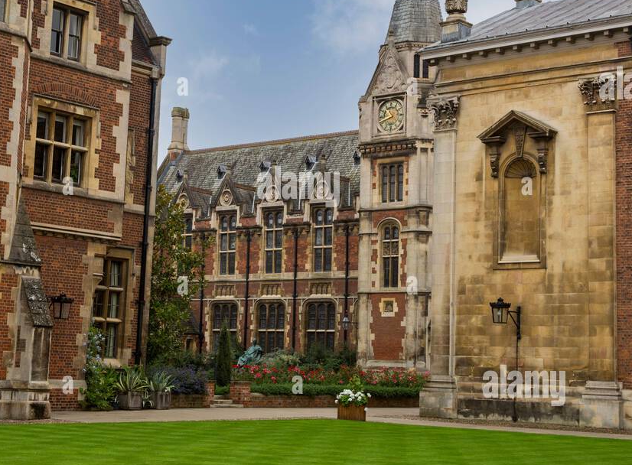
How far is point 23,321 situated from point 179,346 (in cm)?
1196

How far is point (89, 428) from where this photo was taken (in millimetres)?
19169

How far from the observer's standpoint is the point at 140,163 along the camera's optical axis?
3055 centimetres

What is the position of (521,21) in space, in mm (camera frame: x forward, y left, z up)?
(30676, -6208, 6396)

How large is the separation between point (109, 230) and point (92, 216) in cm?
72

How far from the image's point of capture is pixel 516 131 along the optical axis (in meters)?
28.1

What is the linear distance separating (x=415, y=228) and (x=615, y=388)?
2596 cm

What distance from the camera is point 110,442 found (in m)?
15.7

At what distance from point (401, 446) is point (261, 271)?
153 ft

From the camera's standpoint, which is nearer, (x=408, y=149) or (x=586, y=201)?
(x=586, y=201)

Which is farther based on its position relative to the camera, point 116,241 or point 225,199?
point 225,199

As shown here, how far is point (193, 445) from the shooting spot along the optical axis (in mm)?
15581

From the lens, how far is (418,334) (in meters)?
50.0

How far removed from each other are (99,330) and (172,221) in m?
7.89

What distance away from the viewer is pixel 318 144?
67646mm

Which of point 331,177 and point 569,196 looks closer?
point 569,196

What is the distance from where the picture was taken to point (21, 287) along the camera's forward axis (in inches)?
900

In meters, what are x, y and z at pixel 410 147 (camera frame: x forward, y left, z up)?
(51.71, -4.81, 4.35)

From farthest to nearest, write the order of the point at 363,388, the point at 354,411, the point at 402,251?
the point at 402,251 > the point at 363,388 > the point at 354,411

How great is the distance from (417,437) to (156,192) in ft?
59.7

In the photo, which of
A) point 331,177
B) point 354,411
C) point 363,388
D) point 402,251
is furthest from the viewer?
point 331,177

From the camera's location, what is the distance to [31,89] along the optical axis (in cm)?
2578

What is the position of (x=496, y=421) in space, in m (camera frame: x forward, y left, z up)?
(27.20, -4.81, -5.04)
